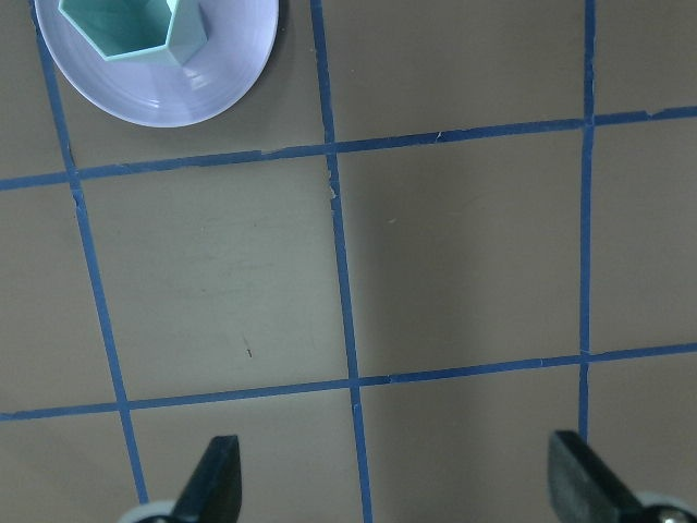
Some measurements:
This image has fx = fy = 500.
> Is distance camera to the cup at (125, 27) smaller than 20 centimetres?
No.
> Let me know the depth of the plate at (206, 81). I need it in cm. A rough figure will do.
45 centimetres.
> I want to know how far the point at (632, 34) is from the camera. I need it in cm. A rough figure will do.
45 centimetres.
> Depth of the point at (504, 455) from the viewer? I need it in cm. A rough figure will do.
55 centimetres.
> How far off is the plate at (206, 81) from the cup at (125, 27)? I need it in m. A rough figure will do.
0.07 metres.
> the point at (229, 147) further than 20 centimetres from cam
Yes.
